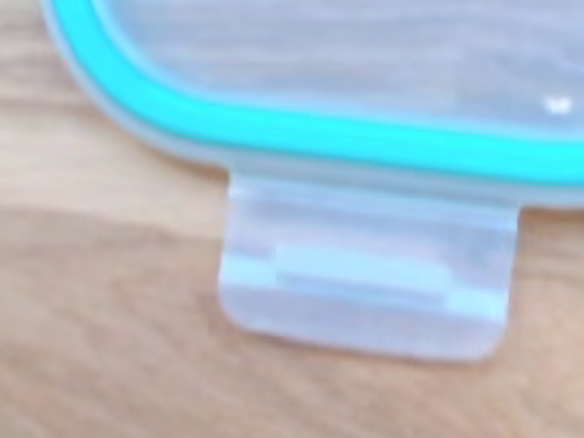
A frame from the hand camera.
**Question:** Give me the range from the camera to pixel [367, 76].
**Answer:** approx. 22.8 centimeters

**Question:** What's the distance from my viewpoint to pixel [511, 24]?
**Answer:** approx. 22.6 centimeters

**Question:** what is distance of pixel [526, 214] to the camera
**Answer:** approx. 22.6 centimeters

**Question:** What depth would a depth sensor at the camera report for pixel [488, 411]?
**Answer:** approx. 22.7 centimeters

